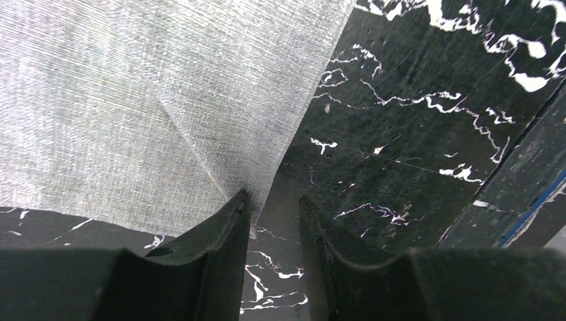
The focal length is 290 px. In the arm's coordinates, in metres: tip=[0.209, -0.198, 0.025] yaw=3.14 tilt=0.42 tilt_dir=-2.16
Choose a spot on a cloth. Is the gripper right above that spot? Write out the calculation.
Cloth: at (158, 88)
Spot straight below the gripper: (269, 189)
Error right in the image ≈ -0.046 m
Error up in the image ≈ 0.058 m
Image right, in the arm's axes = (cos(yaw), sin(yaw)) = (cos(3.14), sin(3.14)) = (-1.000, 0.002)
Image up, in the arm's axes = (-sin(yaw), cos(yaw)) = (-0.002, -1.000)
Move = error right * image right + error up * image up = -0.046 * (-1.000, 0.002) + 0.058 * (-0.002, -1.000) = (0.046, -0.058) m
Goal = tip + move = (0.209, -0.198) + (0.046, -0.058) = (0.255, -0.256) m
Distance to move = sqrt(0.046^2 + (-0.058)^2) = 0.074 m
Lined up (within 0.02 m)? 0.074 >= 0.02, so no
